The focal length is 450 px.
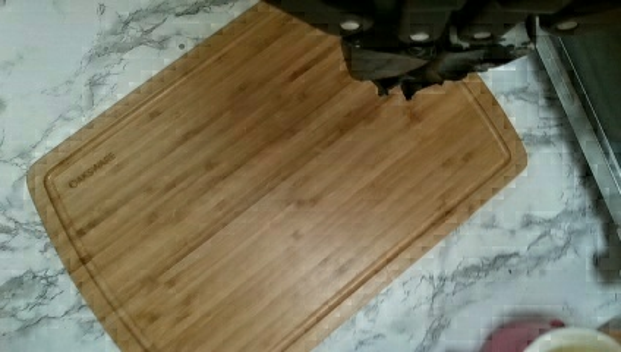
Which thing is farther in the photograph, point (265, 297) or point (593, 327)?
point (593, 327)

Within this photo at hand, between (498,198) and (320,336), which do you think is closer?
(320,336)

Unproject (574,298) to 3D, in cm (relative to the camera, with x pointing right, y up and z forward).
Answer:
(25.1, -12.3, 44.1)

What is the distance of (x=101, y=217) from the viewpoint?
420 millimetres

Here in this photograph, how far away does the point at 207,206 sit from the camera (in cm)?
42.2

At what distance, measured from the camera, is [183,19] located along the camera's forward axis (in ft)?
1.550

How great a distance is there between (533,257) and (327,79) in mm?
267

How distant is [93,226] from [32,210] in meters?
0.061

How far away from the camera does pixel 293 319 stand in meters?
0.410

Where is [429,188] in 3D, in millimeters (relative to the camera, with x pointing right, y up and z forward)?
(108, -16, 433)

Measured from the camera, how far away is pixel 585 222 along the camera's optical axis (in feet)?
1.483

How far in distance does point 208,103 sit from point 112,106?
95mm

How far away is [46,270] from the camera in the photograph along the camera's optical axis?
16.40 inches

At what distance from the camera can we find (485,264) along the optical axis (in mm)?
440

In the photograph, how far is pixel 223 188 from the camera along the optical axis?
1.395 feet

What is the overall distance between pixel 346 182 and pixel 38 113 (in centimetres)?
31.0

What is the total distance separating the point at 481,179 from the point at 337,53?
0.187 meters

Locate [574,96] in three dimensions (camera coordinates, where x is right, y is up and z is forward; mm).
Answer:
(249, 73, 438)

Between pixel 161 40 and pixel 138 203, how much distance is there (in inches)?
6.73

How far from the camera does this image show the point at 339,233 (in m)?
0.422
